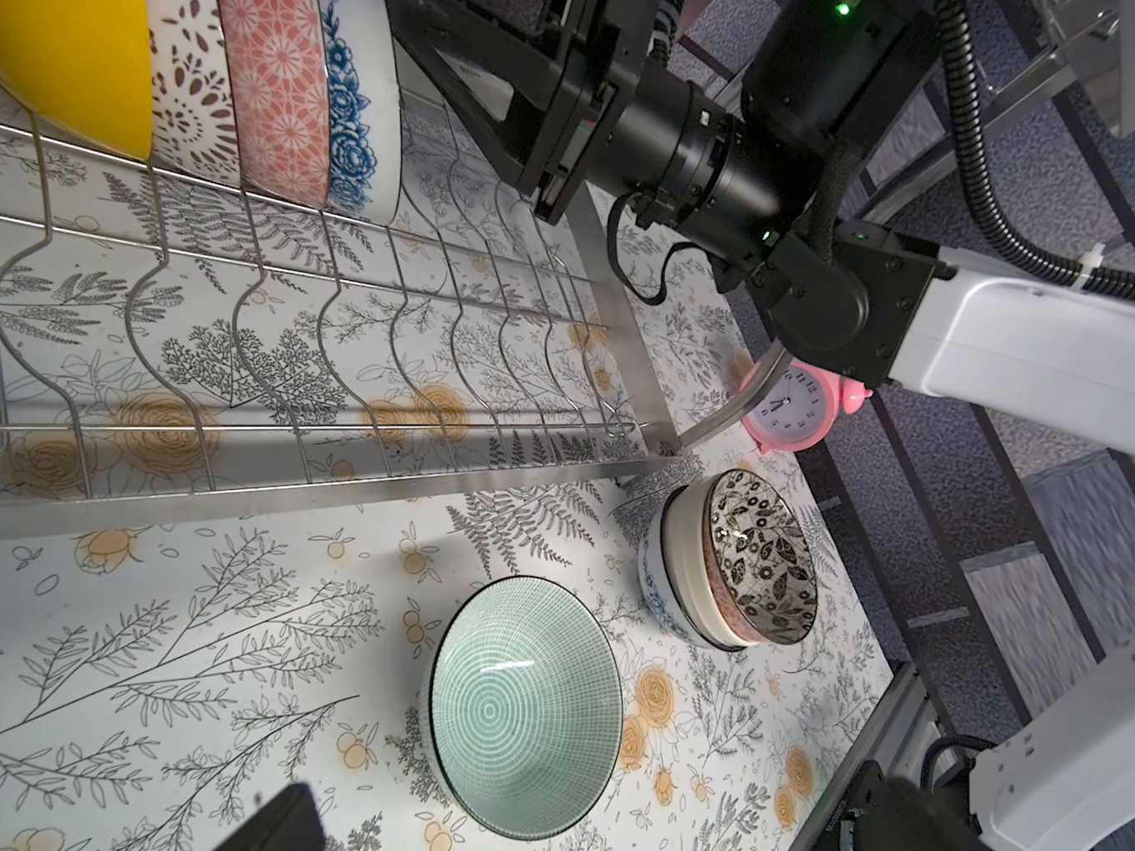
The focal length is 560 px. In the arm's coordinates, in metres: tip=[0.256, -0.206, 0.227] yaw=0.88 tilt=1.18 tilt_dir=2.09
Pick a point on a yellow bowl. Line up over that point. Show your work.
Yellow bowl: at (59, 43)
Where the gripper would land: (258, 846)
Error right in the image: about -0.156 m
Error up in the image: about 0.223 m
Image right, in the arm's axes = (cos(yaw), sin(yaw)) = (cos(0.88), sin(0.88)) = (0.637, 0.771)
Image up, in the arm's axes = (-sin(yaw), cos(yaw)) = (-0.771, 0.637)
Move = error right * image right + error up * image up = -0.156 * (0.637, 0.771) + 0.223 * (-0.771, 0.637) = (-0.271, 0.022) m
Goal = tip + move = (0.256, -0.206) + (-0.271, 0.022) = (-0.015, -0.184) m
Length of the move = sqrt((-0.271)^2 + 0.022^2) = 0.272 m
Lined up before the move (within 0.02 m)? 0.272 >= 0.02, so no
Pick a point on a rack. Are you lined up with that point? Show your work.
Rack: at (410, 360)
Where the gripper would land: (258, 846)
Error right in the image: about 0.015 m
Error up in the image: about 0.254 m
Image right, in the arm's axes = (cos(yaw), sin(yaw)) = (cos(0.88), sin(0.88)) = (0.637, 0.771)
Image up, in the arm's axes = (-sin(yaw), cos(yaw)) = (-0.771, 0.637)
Move = error right * image right + error up * image up = 0.015 * (0.637, 0.771) + 0.254 * (-0.771, 0.637) = (-0.186, 0.173) m
Goal = tip + move = (0.256, -0.206) + (-0.186, 0.173) = (0.070, -0.033) m
Length of the move = sqrt((-0.186)^2 + 0.173^2) = 0.254 m
Lined up (within 0.02 m)? 0.254 >= 0.02, so no
